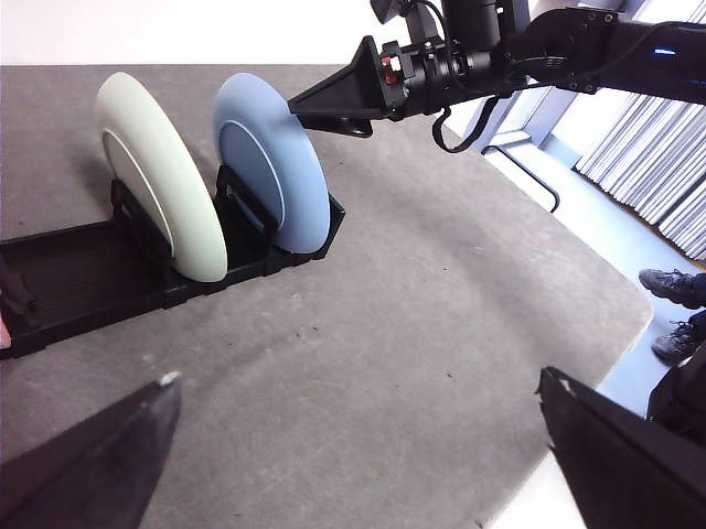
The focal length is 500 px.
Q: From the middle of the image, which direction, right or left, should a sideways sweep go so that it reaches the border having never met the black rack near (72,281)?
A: right
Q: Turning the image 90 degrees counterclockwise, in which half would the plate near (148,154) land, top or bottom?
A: bottom
